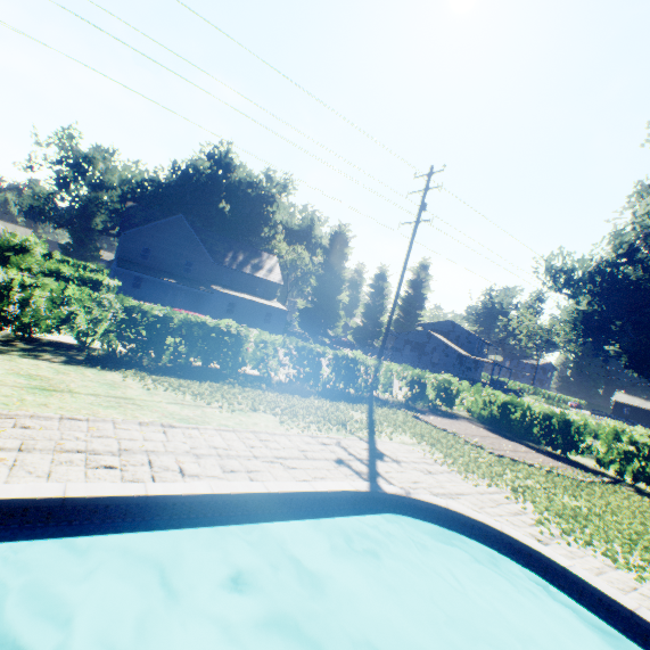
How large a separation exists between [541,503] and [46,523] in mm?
9104

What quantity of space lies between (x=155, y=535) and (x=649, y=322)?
2885 cm

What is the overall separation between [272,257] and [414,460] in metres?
50.4

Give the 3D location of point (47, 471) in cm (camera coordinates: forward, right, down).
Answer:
(443, -335, 177)

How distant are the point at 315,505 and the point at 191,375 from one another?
6863 millimetres

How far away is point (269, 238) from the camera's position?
6063 cm

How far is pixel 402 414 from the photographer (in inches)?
572

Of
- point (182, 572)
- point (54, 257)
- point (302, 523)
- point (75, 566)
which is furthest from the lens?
point (54, 257)

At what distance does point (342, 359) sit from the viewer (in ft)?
49.7

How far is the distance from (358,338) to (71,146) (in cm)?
6870

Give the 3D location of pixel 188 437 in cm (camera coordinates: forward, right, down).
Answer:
(660, -246, 203)

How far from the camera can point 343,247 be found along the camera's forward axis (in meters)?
45.9

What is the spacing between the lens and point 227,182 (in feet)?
196

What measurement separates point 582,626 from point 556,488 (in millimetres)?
5248

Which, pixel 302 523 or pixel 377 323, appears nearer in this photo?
pixel 302 523

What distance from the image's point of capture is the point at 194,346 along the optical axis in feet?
39.3

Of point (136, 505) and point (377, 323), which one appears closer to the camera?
point (136, 505)

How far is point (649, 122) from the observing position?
2268 centimetres

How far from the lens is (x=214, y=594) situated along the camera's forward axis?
5.18 metres

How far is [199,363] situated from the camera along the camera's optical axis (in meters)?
13.3

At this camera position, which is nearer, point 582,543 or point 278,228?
point 582,543

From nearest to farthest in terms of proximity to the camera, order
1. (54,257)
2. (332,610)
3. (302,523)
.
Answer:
1. (302,523)
2. (332,610)
3. (54,257)

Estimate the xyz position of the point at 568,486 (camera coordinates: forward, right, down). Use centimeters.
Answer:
(1047, 702, 466)
